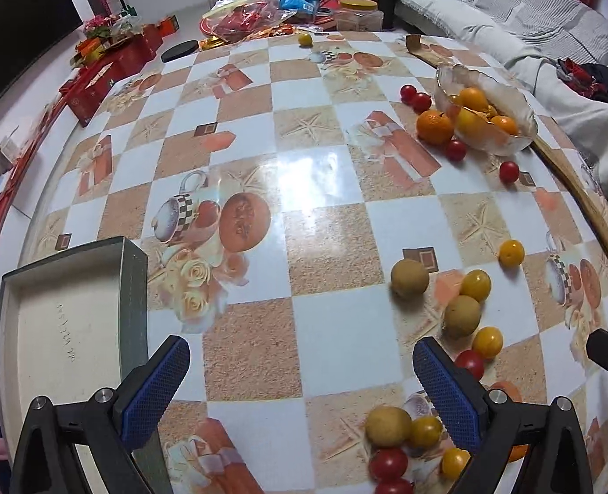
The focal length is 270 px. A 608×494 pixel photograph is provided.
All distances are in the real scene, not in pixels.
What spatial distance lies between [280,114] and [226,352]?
0.231 m

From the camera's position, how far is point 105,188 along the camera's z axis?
0.240 metres

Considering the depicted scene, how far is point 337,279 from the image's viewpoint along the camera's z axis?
0.180 meters

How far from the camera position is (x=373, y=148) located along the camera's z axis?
9.04 inches

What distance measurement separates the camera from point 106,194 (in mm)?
236

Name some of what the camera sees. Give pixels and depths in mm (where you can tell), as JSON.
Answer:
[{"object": "shallow grey-sided box lid", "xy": [66, 312]}, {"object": "longan", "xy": [388, 427], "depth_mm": 118}]

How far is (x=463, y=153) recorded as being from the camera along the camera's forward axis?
211 millimetres

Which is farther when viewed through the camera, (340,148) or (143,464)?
(340,148)

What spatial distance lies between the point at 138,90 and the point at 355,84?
1.137ft

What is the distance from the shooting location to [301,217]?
20.3 centimetres

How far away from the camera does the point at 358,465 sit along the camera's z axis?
0.125 metres

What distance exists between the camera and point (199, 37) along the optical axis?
3.587 feet

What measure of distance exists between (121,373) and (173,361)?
0.246 feet

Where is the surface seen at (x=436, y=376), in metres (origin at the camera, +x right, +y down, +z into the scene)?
(0.049, 0.047, 0.083)

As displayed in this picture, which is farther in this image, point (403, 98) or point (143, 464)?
point (403, 98)

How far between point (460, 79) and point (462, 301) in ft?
0.866

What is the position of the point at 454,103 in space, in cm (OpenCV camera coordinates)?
(13.9, -13.5, 19.8)

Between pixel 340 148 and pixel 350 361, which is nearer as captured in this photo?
pixel 350 361
